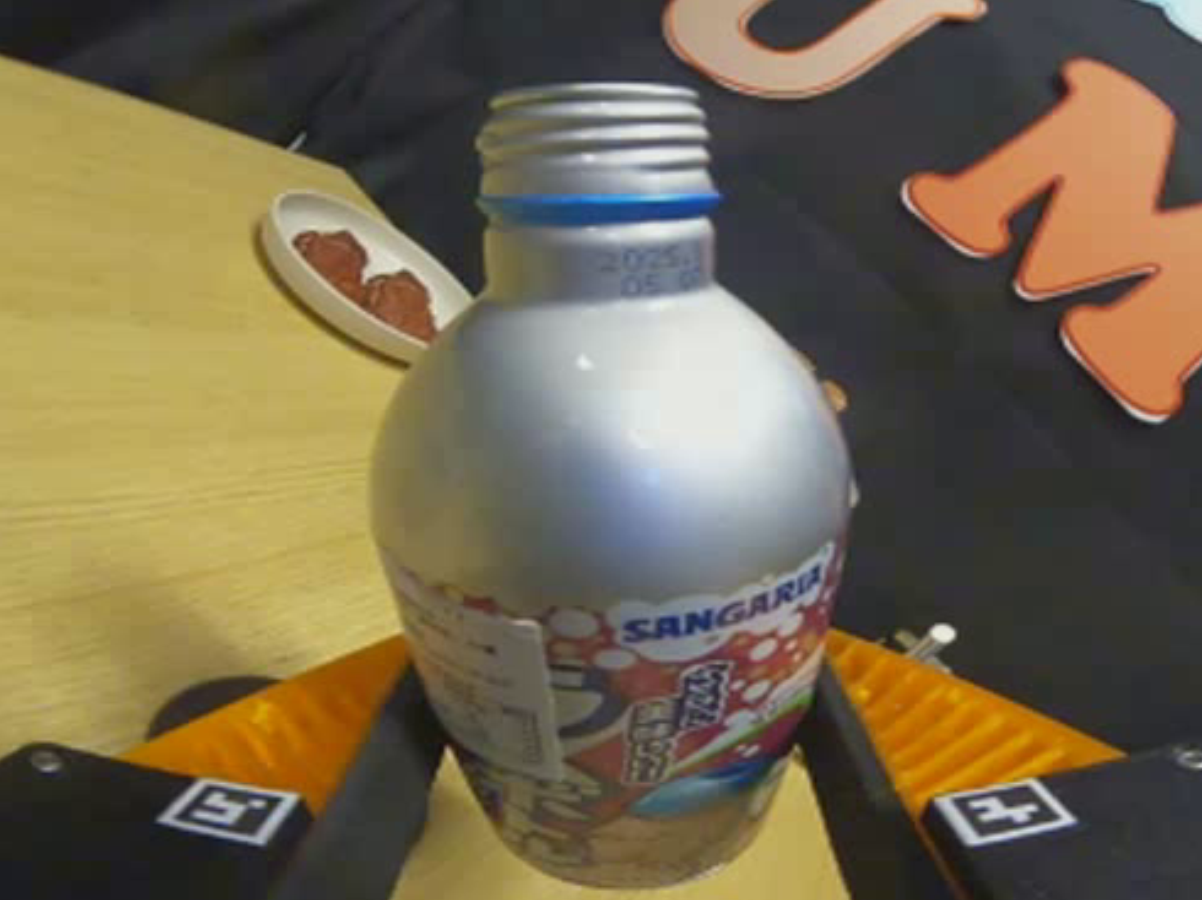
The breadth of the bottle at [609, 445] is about 62 millimeters.
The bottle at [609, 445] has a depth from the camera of 88 millimeters.
